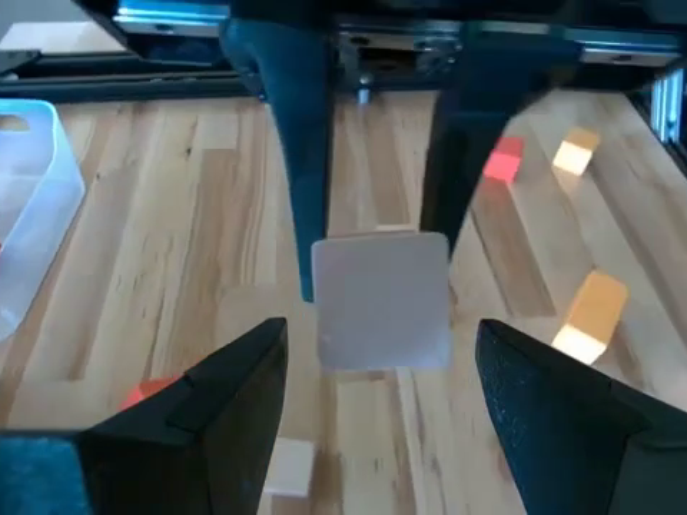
I want to know how far pixel (30, 50) is from the camera.
Options: 0.559 meters | 0.272 meters
0.559 meters
Any idea how far pixel (30, 50) is from pixel (268, 219)?
Options: 0.222 meters | 0.399 meters | 0.715 meters | 0.124 meters
0.399 meters
Along the viewing direction, how far away is pixel (550, 186)?
Options: 0.455 meters | 1.454 meters | 0.813 meters
0.455 meters
Between pixel (493, 468) and pixel (13, 62), which is at greater depth?
Options: pixel (493, 468) | pixel (13, 62)
pixel (13, 62)
Hey, which is nearer the camera, pixel (268, 219) or pixel (619, 388)?
Options: pixel (619, 388) | pixel (268, 219)
pixel (619, 388)
